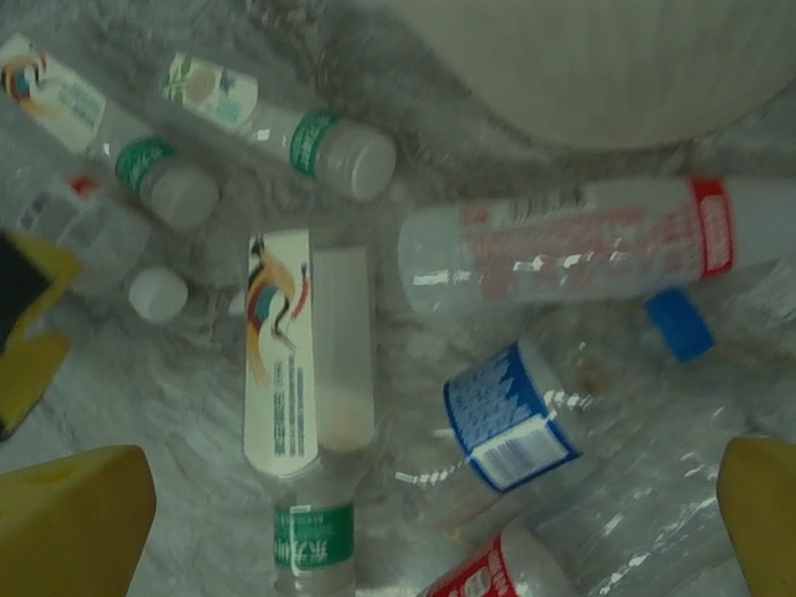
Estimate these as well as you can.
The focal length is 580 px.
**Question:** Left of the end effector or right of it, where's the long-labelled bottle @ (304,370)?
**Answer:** Left for the long-labelled bottle @ (304,370).

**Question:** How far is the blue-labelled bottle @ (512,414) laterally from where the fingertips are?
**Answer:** 1.3 inches to the right, roughly.

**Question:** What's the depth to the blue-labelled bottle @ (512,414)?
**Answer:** Estimated at 9.4 inches.

